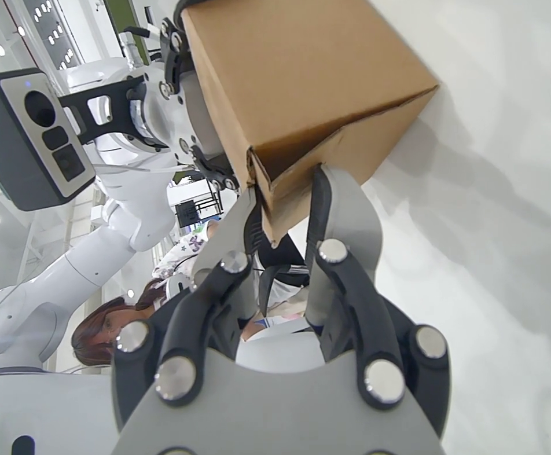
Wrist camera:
What distance separates the carton at (301, 67) from the camera? (Unit: cm) Digits only.
9.6
What distance separates point (276, 6) from the camera? (Unit: cm) Digits only.
10.6
What distance separates point (98, 43) from the camera? (Unit: cm) Digits only.
517.0
What distance separates point (460, 226) from the camera? (Unit: cm) Digits only.
11.7
What distance separates point (286, 154) from the camera? (Unit: cm) Digits only.
9.7
What distance separates point (522, 378) from the camera? (Unit: cm) Digits only.
11.7
what is distance of point (535, 302) to the camera
(Unit: cm) Digits only.
9.7
